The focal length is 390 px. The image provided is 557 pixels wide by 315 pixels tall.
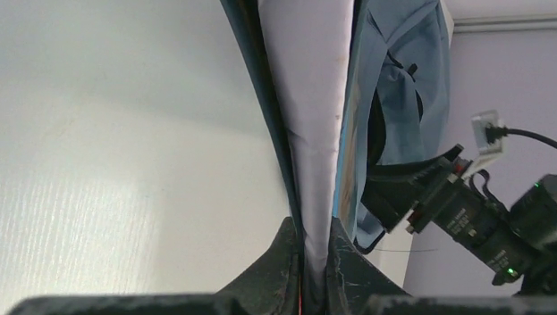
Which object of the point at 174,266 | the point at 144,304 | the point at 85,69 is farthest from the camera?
the point at 174,266

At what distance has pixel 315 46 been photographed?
0.080 metres

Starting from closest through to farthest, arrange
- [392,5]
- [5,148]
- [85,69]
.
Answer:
[5,148]
[85,69]
[392,5]

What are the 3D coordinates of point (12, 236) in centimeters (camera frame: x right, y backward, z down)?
(-16.3, -25.1, 5.0)

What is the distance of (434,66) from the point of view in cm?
58.9

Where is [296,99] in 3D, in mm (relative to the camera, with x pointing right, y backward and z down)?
(4, -84, -13)

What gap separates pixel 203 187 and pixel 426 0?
447mm

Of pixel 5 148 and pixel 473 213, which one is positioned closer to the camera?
pixel 5 148

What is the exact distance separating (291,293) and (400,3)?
0.566m

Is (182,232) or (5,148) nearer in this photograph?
(5,148)

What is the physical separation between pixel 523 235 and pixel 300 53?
374mm

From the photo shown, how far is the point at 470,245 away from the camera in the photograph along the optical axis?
38.7cm

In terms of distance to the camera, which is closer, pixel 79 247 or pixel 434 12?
pixel 79 247

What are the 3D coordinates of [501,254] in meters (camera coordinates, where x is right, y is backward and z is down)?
(0.232, -0.373, 0.102)

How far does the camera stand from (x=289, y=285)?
82 mm

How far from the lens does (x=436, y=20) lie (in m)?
0.587

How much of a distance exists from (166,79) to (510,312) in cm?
32.0

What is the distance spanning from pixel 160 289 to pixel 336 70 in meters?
0.315

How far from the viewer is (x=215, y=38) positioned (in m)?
0.355

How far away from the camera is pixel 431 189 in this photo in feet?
1.228

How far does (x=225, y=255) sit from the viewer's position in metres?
0.400

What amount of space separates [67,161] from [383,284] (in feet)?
0.827

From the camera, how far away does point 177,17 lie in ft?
1.060
